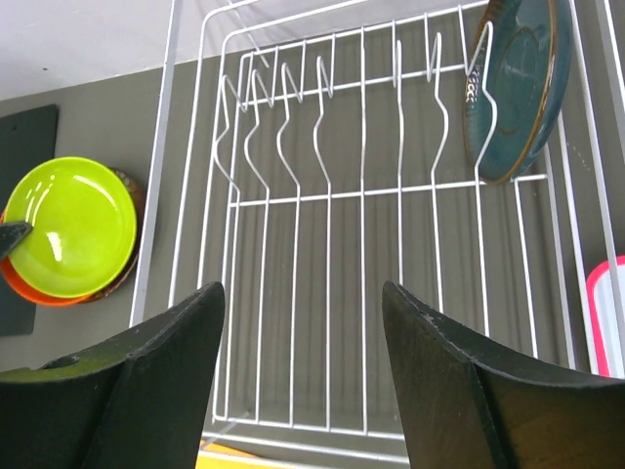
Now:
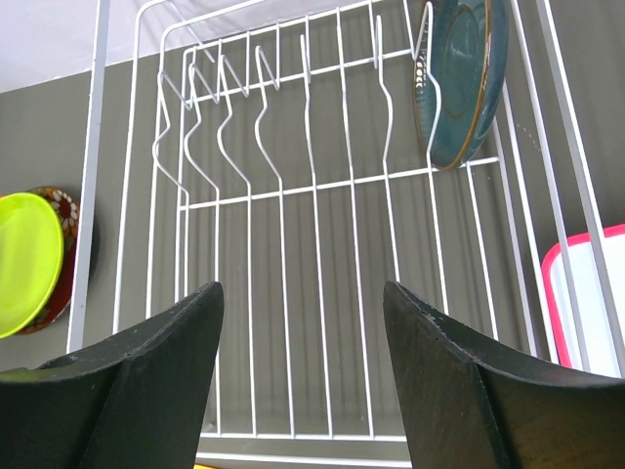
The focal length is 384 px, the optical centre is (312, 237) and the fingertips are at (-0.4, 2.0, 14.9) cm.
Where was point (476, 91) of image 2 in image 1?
[533, 109]
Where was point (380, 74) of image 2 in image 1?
[436, 87]
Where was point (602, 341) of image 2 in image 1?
out of view
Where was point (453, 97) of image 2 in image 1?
[506, 113]
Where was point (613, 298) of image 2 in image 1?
out of view
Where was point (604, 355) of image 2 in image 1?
out of view
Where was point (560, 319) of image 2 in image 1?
[601, 337]
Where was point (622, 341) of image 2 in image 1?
out of view
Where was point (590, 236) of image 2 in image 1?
out of view
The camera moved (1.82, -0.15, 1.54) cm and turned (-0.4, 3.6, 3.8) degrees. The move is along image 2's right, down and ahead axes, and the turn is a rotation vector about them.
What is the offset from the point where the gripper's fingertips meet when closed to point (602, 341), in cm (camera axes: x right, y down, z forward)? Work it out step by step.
Match in image 1: out of view, so can't triangulate
Depth by eye ≈ 22.5 cm
Right of the camera ≈ 17.2 cm
Down from the camera ≈ 6.2 cm
Offset = (right, down, depth) − fingertips = (17.2, 6.2, 22.5) − (-0.4, 2.0, 14.9) = (17.6, 4.2, 7.6) cm
Would the fingertips close on that exact spot? no
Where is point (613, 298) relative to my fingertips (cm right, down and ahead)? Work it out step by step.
Match in image 1: out of view, so can't triangulate
Depth by eye ≈ 20.9 cm
Right of the camera ≈ 16.7 cm
Down from the camera ≈ 3.4 cm
Offset = (right, down, depth) − fingertips = (16.7, 3.4, 20.9) − (-0.4, 2.0, 14.9) = (17.1, 1.4, 6.0) cm
Would the fingertips close on that exact spot? no
